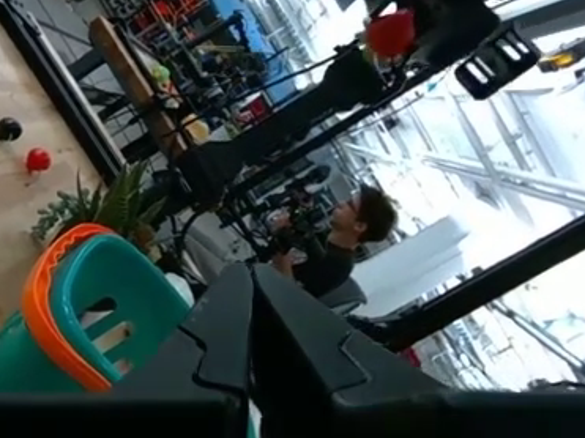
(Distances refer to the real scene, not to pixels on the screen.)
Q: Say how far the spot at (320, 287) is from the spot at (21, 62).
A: approximately 1.453 meters
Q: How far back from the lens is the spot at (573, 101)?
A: approximately 3.421 meters
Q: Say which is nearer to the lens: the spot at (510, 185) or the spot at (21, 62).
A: the spot at (21, 62)
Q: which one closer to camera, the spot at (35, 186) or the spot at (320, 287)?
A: the spot at (35, 186)
